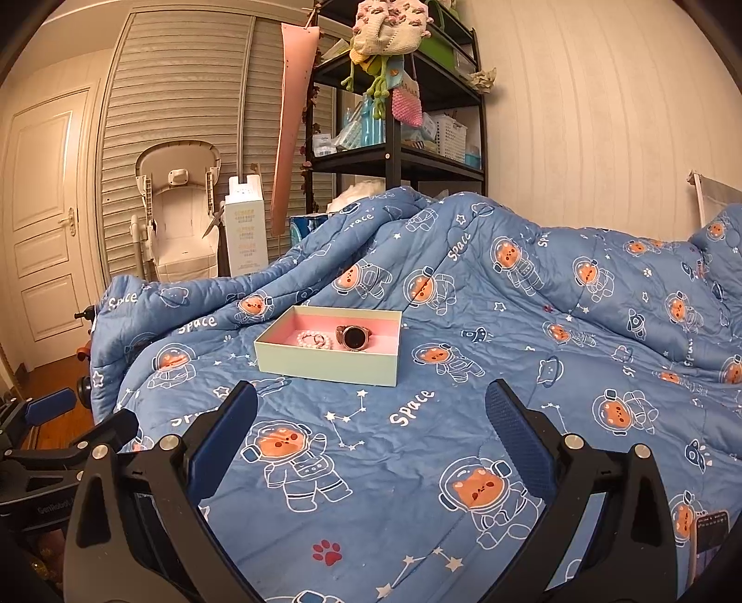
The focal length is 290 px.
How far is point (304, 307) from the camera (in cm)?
50.4
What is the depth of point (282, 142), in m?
0.84
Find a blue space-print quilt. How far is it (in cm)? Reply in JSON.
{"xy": [393, 495], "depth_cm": 20.1}
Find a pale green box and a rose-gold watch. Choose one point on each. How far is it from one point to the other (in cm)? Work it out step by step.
Pale green box: pixel (367, 367), depth ~ 35.5 cm
Rose-gold watch: pixel (354, 337), depth ~ 44.8 cm
Difference across the image ~ 3.3 cm
Depth difference = 44.8 - 35.5 = 9.3 cm
Total distance = sqrt(difference across the image**2 + depth difference**2) = sqrt(3.3**2 + 9.3**2) = 9.9 cm
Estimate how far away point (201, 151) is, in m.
1.16
